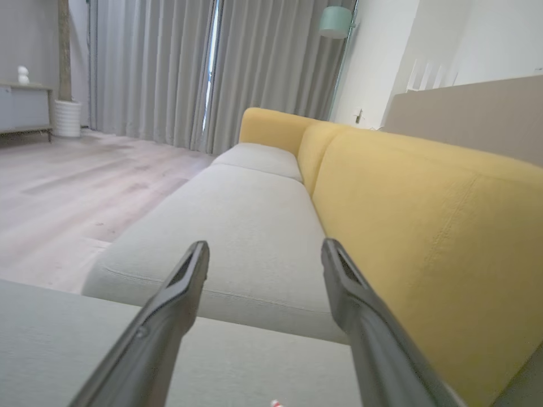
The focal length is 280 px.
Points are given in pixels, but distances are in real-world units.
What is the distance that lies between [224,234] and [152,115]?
3294 millimetres

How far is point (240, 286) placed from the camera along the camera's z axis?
53.6 centimetres

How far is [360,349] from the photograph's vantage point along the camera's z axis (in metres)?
0.069

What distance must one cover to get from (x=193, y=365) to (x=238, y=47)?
136.95 inches

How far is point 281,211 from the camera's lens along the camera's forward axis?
0.933m

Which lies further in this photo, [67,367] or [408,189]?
[408,189]

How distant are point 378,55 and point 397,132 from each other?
83.8cm

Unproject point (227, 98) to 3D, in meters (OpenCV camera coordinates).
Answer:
(-0.515, -1.224, 3.360)

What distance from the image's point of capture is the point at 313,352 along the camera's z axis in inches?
15.22

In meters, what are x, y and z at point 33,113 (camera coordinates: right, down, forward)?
(-1.971, -0.753, 2.256)

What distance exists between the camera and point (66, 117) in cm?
272.7

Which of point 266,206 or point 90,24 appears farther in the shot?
point 90,24

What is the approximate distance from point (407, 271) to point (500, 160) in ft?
0.797

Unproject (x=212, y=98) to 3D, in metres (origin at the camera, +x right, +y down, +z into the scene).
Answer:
(-0.697, -1.237, 3.369)

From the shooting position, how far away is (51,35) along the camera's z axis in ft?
8.645

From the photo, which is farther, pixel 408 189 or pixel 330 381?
pixel 408 189

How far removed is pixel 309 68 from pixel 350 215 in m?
2.877

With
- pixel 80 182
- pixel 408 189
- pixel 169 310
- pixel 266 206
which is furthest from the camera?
pixel 80 182

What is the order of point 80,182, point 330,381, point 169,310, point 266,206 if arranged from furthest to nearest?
1. point 80,182
2. point 266,206
3. point 330,381
4. point 169,310

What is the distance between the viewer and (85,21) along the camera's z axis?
3.108 meters

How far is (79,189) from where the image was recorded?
65.25 inches

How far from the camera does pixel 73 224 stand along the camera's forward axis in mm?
1257

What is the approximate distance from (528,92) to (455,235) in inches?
20.66
